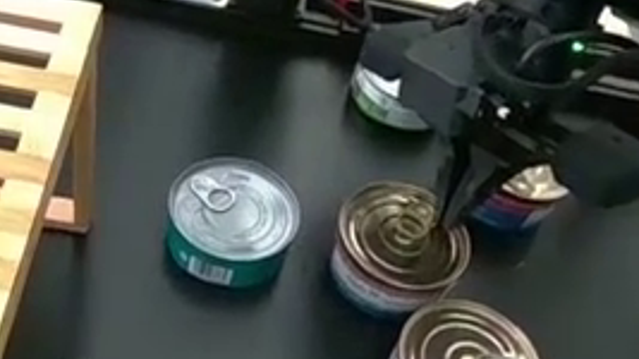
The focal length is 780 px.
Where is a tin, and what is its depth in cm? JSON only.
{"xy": [235, 207], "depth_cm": 50.3}
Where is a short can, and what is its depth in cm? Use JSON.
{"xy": [398, 262], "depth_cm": 48.9}
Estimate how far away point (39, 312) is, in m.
0.463
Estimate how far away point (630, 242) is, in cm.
56.1
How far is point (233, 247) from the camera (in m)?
0.484
